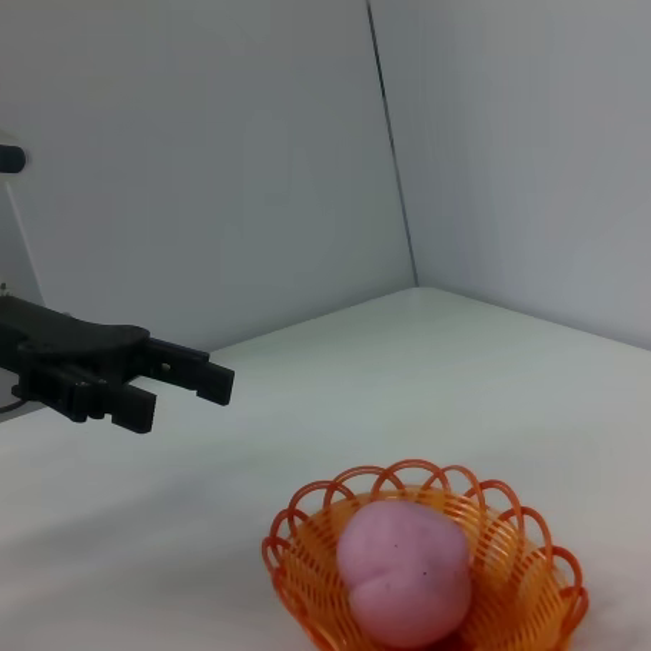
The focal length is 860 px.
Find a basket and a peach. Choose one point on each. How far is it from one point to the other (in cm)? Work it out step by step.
Basket: at (528, 573), depth ~ 39.4 cm
Peach: at (402, 581), depth ~ 37.4 cm
Difference in the image plane ~ 5.9 cm
Depth difference = 39.4 - 37.4 = 2.0 cm
Total distance = sqrt(difference in the image plane**2 + depth difference**2) = sqrt(5.9**2 + 2.0**2) = 6.2 cm
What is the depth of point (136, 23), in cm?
82.7
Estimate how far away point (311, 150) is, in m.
0.90
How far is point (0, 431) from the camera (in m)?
0.81
